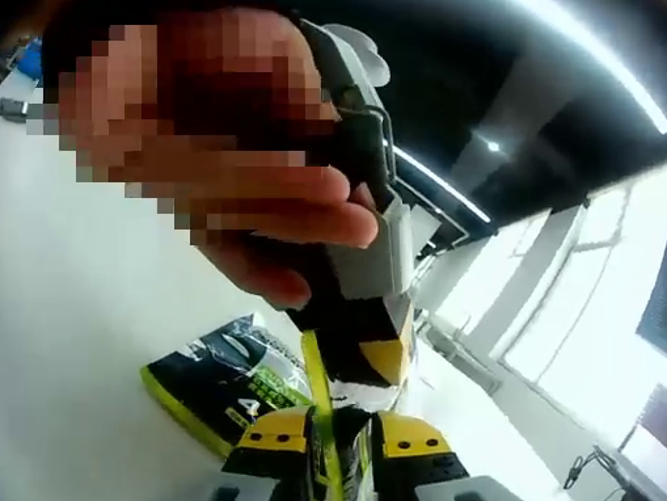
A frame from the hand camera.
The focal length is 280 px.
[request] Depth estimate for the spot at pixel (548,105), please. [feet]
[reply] 5.2 ft or so.
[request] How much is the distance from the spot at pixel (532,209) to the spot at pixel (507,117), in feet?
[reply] ~4.7 ft
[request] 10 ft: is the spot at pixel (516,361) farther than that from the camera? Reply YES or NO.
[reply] NO
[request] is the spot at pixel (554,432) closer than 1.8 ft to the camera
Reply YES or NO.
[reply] NO
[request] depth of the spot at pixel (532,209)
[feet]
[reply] That's 9.5 ft.
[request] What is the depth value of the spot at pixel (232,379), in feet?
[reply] Estimated at 0.5 ft.
